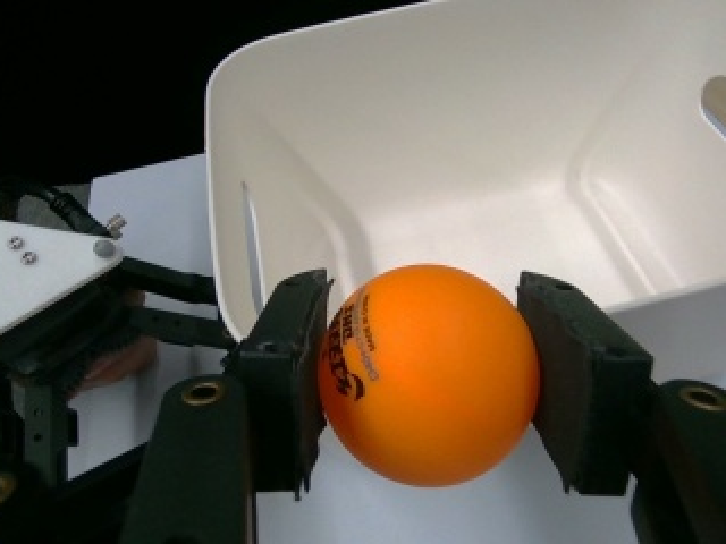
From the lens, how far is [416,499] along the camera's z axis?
256mm

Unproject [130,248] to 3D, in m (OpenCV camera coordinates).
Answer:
(-0.170, -0.017, 0.365)

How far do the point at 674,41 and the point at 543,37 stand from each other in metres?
0.072

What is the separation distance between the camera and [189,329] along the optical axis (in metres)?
0.232

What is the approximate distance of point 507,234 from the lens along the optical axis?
0.336m

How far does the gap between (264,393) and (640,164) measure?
323mm

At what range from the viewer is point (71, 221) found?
0.214m

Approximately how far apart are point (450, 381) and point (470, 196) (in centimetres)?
29.0

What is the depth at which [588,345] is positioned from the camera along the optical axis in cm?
7.1

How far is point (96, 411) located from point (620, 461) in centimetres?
31.0

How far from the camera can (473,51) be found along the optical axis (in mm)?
272

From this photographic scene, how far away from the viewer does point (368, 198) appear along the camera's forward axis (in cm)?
33.6

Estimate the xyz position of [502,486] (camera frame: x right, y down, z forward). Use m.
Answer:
(0.073, 0.112, 0.254)

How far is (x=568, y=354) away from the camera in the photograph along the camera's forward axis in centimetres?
7.6

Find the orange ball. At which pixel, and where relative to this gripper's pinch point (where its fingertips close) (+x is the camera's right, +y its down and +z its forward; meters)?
[427, 372], offset (-0.001, 0.009, -0.037)

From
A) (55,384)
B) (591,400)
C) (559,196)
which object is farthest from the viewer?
(559,196)

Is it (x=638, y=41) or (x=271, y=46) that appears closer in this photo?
(x=271, y=46)

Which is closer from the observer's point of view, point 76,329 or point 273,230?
point 76,329
